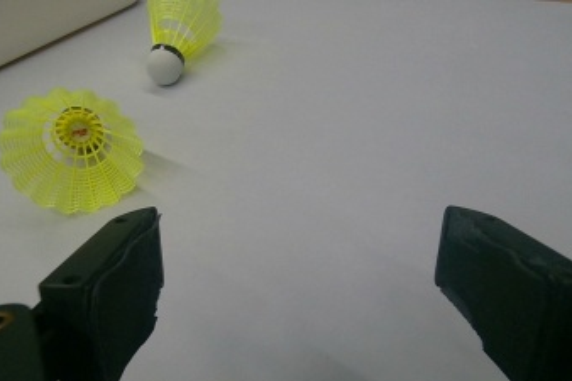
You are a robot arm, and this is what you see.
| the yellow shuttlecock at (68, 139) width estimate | 6.3 centimetres |
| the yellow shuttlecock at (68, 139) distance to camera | 20.8 centimetres |
